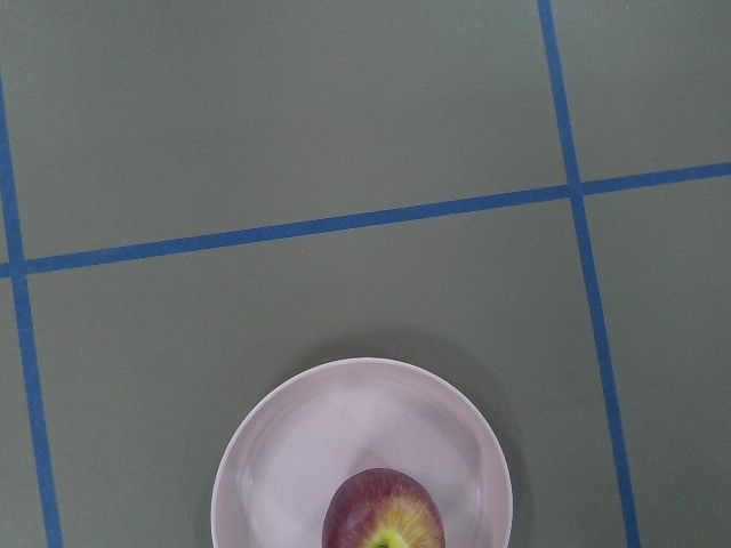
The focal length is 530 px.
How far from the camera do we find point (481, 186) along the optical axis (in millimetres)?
397

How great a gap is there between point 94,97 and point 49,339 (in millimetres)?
174

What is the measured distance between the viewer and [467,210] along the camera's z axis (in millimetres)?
395

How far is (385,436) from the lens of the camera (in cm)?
37.8

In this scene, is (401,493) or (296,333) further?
(296,333)

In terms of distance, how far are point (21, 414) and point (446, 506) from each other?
0.303m

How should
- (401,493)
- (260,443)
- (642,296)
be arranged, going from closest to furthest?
(401,493) → (260,443) → (642,296)

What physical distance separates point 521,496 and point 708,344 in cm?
18.5

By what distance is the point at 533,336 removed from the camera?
395mm

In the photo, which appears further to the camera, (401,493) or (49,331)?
(49,331)

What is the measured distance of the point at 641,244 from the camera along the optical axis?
405mm

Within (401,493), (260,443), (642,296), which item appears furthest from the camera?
(642,296)

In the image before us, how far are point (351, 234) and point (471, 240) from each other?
0.293ft

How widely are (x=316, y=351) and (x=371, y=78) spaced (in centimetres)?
20.5

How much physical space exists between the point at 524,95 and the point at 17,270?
388 mm

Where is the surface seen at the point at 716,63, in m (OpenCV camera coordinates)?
(0.278, -0.169, 0.416)

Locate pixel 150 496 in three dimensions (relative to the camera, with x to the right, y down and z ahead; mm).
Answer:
(-150, 153, 368)

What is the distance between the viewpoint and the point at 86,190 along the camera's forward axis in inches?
14.72

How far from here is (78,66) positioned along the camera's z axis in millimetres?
377

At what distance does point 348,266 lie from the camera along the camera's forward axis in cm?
38.6

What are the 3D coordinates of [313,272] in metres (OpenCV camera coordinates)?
(-0.038, -0.003, 0.384)

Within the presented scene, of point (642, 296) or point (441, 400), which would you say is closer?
point (441, 400)

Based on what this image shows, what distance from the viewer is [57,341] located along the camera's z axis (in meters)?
0.368
